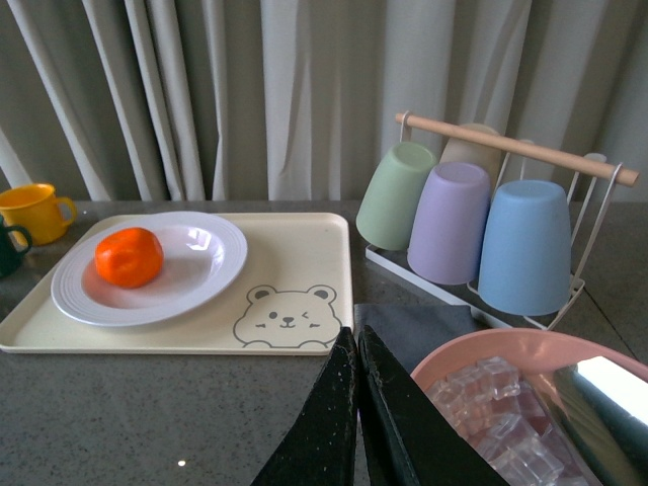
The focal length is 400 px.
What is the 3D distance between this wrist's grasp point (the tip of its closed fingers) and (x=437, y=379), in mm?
207

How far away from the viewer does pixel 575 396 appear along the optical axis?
10.89 inches

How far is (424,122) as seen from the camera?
1.530 ft

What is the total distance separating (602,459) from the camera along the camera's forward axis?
252mm

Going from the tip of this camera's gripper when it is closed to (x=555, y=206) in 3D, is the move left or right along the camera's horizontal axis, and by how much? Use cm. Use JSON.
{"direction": "right", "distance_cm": 17.7}

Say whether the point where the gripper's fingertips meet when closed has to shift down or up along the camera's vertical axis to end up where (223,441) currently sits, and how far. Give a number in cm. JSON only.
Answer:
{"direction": "down", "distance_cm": 13.2}

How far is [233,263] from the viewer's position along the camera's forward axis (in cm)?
48.3

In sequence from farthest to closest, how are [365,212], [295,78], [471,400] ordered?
[295,78] → [365,212] → [471,400]

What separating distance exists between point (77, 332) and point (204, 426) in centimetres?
19.7

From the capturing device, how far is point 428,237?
15.26 inches

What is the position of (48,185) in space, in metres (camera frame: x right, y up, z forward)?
(-0.408, 0.092, 0.590)

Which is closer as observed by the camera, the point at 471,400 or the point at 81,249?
the point at 471,400

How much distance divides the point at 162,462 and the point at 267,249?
29.9cm

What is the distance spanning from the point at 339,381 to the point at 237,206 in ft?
2.01

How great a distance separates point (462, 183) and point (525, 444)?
20.7cm

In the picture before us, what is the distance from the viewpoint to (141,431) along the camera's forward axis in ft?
1.08

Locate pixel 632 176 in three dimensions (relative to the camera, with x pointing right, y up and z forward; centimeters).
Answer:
(24.7, 5.7, 32.0)

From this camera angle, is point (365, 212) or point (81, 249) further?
point (81, 249)

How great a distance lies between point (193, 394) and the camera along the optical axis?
0.36 metres

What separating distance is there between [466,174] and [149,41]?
0.45 m

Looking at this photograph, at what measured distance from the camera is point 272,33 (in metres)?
0.51

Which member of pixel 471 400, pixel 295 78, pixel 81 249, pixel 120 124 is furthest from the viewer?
pixel 120 124

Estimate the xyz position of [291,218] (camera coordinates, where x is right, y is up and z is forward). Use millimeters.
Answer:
(-51, 45, 615)

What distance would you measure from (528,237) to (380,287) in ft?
0.63

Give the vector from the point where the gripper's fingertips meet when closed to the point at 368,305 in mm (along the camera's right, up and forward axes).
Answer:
(39, -39, 329)

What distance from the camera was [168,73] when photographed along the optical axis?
1.813 feet
